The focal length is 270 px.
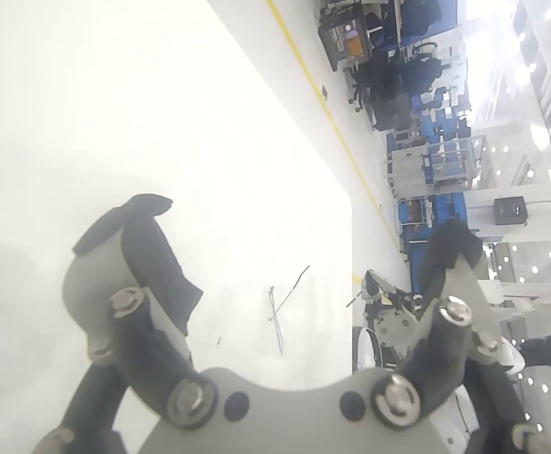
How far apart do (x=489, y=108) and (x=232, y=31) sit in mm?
8640

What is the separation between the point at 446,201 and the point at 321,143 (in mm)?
5672

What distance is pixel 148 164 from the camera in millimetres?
257

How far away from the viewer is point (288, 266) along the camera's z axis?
1.528 feet

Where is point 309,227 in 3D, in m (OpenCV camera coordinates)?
(0.076, -0.002, 0.556)

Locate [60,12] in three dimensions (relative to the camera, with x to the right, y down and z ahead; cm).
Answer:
(-15.5, -15.7, 20.6)

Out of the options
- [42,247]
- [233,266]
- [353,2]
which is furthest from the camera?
[353,2]

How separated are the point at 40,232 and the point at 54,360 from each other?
83 millimetres

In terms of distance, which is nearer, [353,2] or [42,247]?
[42,247]

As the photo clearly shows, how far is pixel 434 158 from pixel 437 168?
235mm

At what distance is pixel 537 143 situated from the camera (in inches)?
257.36

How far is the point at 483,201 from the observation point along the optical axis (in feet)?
21.29

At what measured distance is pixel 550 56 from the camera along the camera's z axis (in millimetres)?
6261

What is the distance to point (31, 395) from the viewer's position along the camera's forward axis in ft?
0.60

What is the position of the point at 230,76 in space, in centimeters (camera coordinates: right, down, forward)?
(-5.8, -20.7, 36.8)

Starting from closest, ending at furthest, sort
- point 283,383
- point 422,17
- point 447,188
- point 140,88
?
point 140,88 → point 283,383 → point 422,17 → point 447,188

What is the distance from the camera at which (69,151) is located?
0.21 meters

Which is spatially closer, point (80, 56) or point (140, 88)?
point (80, 56)

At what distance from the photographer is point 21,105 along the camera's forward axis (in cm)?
18.6

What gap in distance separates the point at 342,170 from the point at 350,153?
1.587ft

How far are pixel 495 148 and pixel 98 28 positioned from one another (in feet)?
31.35

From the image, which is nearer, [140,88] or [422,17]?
[140,88]

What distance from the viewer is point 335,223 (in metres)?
0.69
